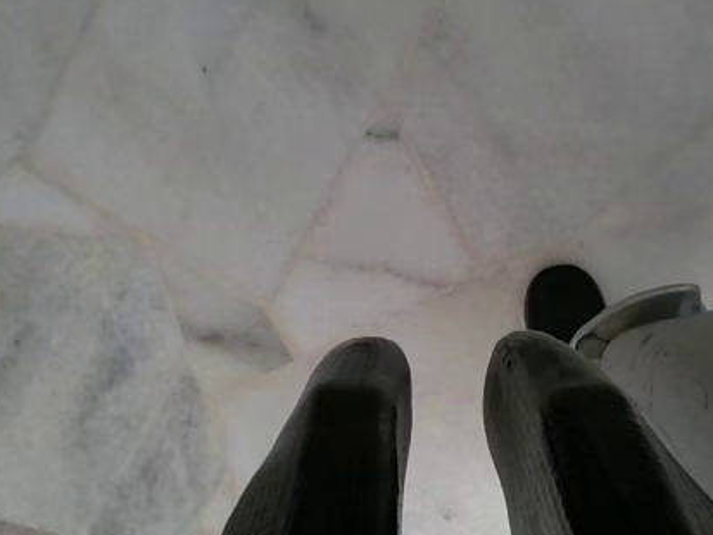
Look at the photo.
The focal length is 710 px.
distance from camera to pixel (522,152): 63.1 cm
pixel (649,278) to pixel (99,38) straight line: 59.1 cm
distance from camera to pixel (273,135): 69.2 cm
